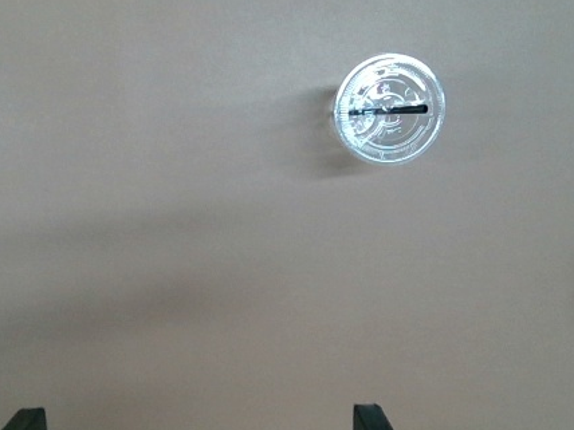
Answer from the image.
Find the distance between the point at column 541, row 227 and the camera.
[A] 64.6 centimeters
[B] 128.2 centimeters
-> A
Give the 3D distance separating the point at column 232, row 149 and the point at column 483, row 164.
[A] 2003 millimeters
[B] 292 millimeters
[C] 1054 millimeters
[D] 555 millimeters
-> B
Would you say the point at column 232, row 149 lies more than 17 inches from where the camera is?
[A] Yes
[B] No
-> A
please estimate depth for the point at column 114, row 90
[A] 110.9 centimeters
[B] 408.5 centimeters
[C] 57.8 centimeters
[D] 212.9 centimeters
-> C
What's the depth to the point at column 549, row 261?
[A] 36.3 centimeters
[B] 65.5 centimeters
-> B
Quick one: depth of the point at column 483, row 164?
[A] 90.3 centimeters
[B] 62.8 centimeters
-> B
